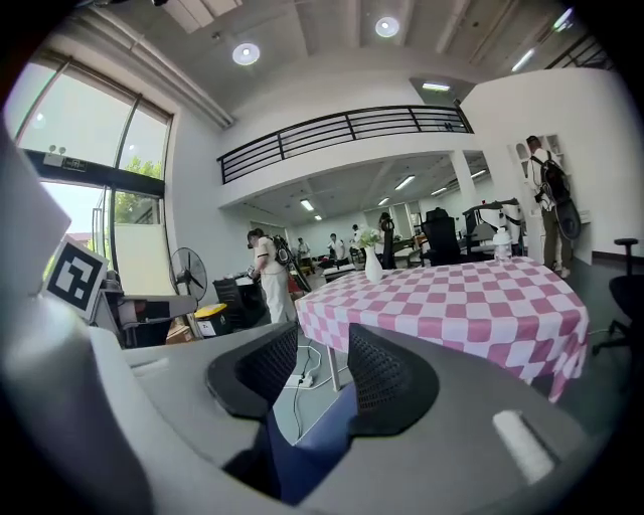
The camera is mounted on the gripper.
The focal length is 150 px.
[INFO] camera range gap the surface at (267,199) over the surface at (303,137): 3.1 feet
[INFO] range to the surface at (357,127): 7.7 feet
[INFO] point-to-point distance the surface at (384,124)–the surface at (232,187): 10.6 feet
